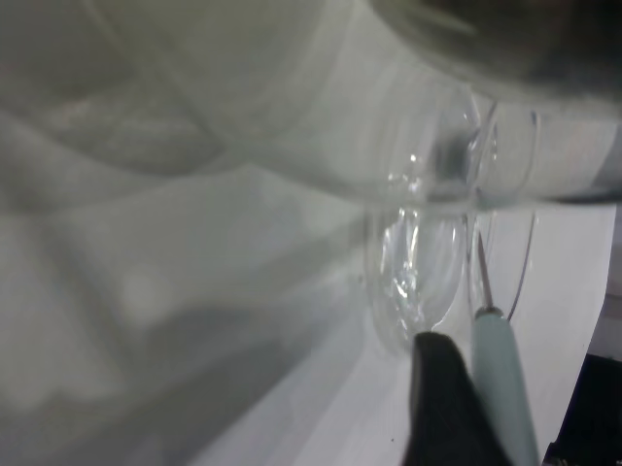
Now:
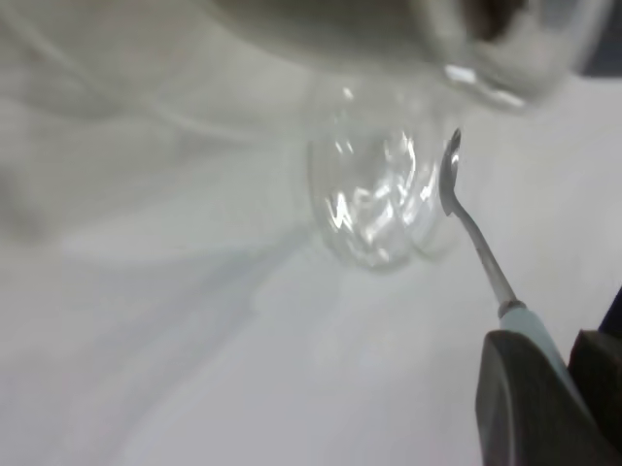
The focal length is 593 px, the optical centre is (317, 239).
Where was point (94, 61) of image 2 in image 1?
[166, 97]
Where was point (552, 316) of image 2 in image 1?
[543, 387]
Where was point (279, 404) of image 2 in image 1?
out of view
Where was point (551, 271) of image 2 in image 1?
[544, 340]
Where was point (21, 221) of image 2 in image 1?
[63, 312]
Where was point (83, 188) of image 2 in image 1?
[140, 263]
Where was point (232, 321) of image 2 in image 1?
[283, 425]
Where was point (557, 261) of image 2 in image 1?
[548, 329]
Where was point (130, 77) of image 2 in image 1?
[203, 119]
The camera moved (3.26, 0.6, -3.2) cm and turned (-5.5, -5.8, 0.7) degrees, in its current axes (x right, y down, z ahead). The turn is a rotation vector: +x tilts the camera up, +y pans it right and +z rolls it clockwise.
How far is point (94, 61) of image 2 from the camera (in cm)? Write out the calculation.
In image 1: (166, 97)
Lens distortion: small
With the camera's turn undone = (166, 97) rotated by (5.5, 5.8, -0.7) degrees = (223, 40)
Parallax in x = 223 − 94 = 129 px
Pixels from centre = 223 − 317 = -94 px
Depth = (focal length × move right − pixels from centre × move ahead) ÷ parallax = (593 × 3.26 − (-94) × (-3.2)) ÷ 129 = (1933.18 − 300.8) ÷ 129 = 1632.38 ÷ 129 = 12.7 cm
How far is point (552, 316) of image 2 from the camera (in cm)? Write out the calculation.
In image 1: (543, 387)
Lens distortion: small
With the camera's turn undone = (543, 387) rotated by (5.5, 5.8, -0.7) degrees = (611, 330)
Parallax in x = 611 − 552 = 59 px
Pixels from centre = 611 − 317 = 294 px
Depth = (focal length × move right − pixels from centre × move ahead) ÷ parallax = (593 × 3.26 − 294 × (-3.2)) ÷ 59 = (1933.18 − (-940.8)) ÷ 59 = 2873.98 ÷ 59 = 48.7 cm
